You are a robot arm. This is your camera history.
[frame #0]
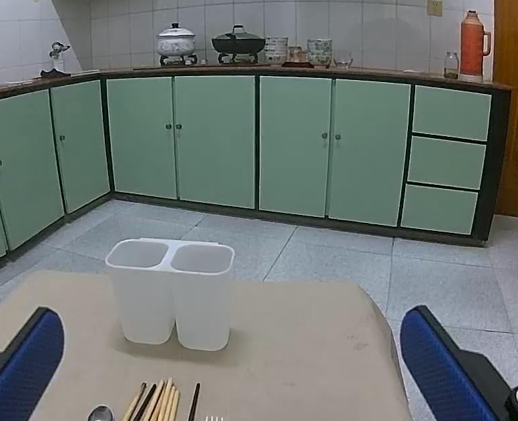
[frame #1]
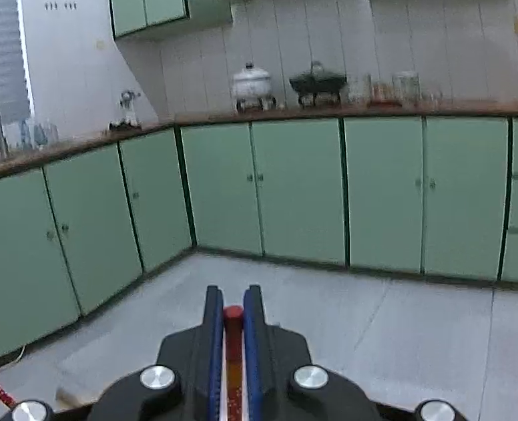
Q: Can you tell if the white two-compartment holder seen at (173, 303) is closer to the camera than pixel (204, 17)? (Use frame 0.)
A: yes
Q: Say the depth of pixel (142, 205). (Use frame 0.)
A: Looks like 238 cm.
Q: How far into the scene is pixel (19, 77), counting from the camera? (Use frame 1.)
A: It's 187 cm away.
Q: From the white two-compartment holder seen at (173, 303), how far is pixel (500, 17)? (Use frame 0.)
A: ~235 cm
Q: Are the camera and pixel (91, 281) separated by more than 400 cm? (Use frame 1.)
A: no
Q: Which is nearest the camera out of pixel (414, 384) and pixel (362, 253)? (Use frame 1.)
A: Looks like pixel (414, 384).
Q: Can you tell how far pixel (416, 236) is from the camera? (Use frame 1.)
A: Close to 173 cm.
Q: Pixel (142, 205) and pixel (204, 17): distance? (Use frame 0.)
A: It's about 126 cm.
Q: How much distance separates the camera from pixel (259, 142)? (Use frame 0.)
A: It's about 203 cm away.
